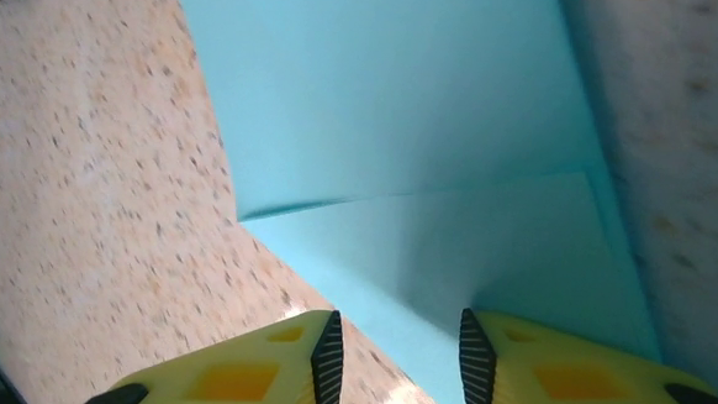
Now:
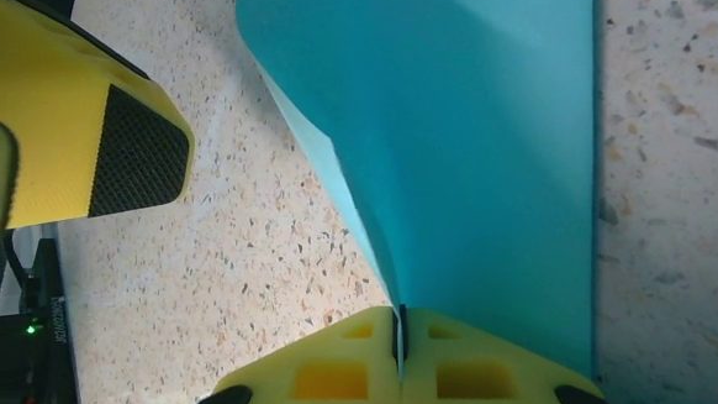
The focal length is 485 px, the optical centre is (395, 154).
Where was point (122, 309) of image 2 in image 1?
[50, 322]
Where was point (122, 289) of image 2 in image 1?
[41, 304]
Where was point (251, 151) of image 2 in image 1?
[111, 97]
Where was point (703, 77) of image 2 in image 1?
out of view
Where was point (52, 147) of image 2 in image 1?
out of view
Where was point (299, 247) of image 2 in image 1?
[192, 162]
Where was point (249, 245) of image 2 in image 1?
[146, 186]
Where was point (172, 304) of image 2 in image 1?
[97, 286]
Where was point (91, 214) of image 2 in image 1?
moved
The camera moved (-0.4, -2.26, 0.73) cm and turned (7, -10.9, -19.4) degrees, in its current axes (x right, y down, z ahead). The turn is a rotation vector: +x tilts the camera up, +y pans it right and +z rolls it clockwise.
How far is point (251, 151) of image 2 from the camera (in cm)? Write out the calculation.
Same point in image 1: (111, 97)
Lens distortion: small
Corrected for the turn = (111, 97) rotated by (-7, 10.9, 19.4) degrees = (247, 90)
Parallax in y = 90 - 151 = -61 px
Pixels from centre = 90 - 154 = -64 px
Depth = (focal length * move down - pixels from centre * move ahead) / parallax = (485 * (-2.26) - (-64) * 0.73) / (-61) = (-1096.1 - (-46.72)) / (-61) = -1049.38 / (-61) = 17.2 cm
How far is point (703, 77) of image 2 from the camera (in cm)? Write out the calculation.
Same point in image 1: out of view, so can't triangulate
Depth: about 6.9 cm
